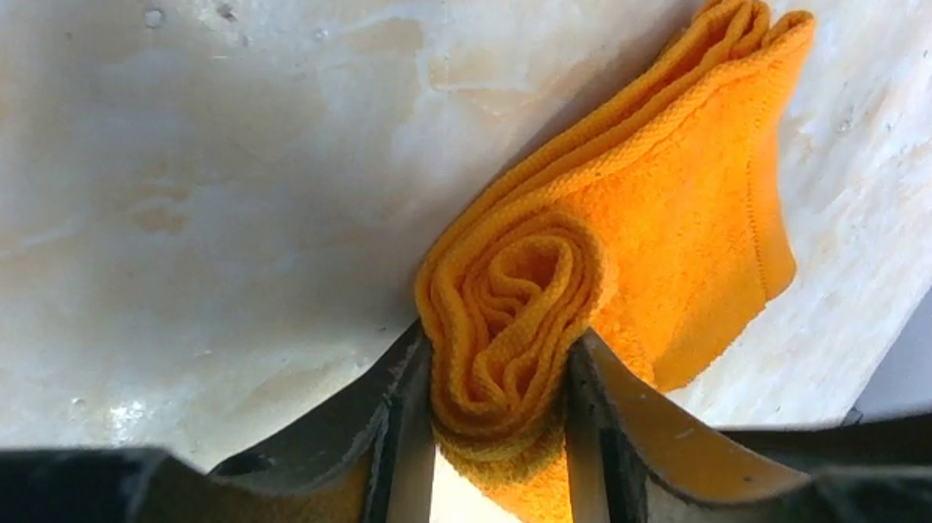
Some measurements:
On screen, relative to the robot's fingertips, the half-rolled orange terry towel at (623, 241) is higher.
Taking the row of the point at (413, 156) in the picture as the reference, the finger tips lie below it.
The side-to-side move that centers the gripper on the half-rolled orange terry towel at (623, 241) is 29 mm to the right.
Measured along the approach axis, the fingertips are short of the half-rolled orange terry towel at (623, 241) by 24 mm.
